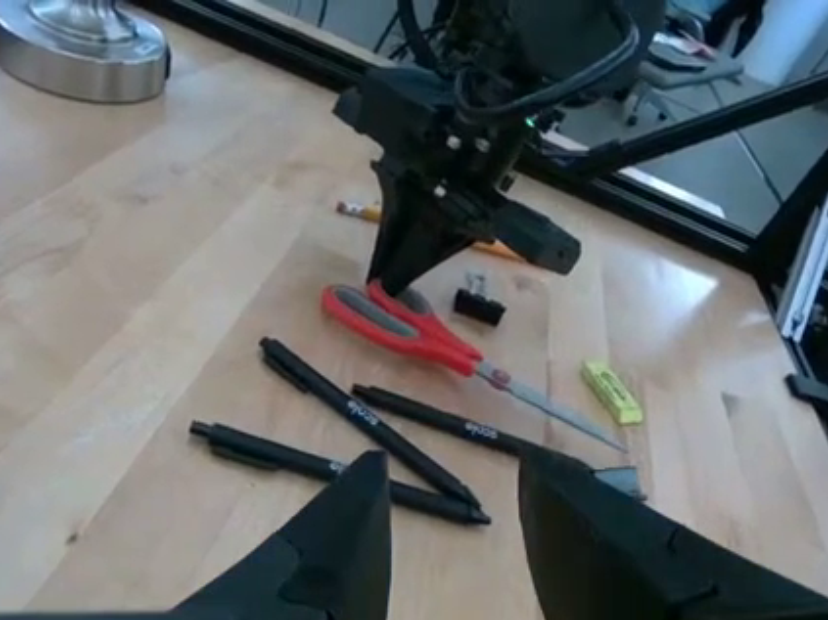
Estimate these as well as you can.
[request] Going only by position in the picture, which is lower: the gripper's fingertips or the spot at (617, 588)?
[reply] the spot at (617, 588)
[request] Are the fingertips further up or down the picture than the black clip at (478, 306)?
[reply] down
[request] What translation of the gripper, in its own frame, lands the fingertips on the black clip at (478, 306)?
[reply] right 48 mm, down 58 mm, forward 322 mm
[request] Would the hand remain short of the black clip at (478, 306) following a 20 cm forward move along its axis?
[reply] yes
